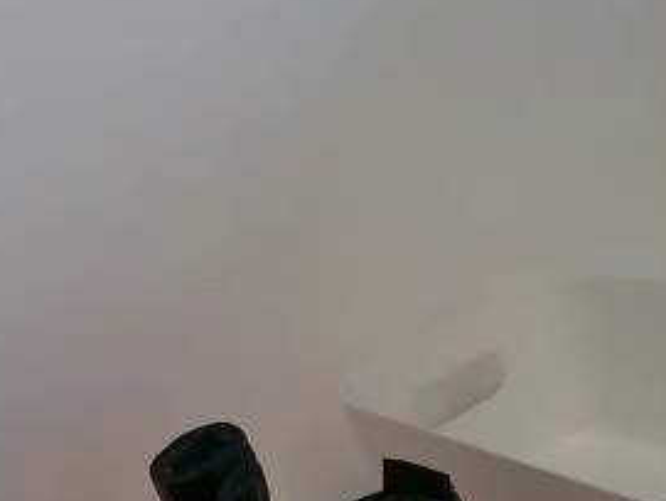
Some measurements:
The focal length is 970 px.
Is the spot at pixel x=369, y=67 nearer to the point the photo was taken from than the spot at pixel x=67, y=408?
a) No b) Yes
a
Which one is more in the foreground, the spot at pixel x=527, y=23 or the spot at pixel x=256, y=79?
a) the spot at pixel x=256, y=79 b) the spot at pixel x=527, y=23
a
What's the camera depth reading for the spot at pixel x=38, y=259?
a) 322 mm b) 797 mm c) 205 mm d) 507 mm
d
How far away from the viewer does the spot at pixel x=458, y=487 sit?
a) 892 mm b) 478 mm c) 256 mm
b
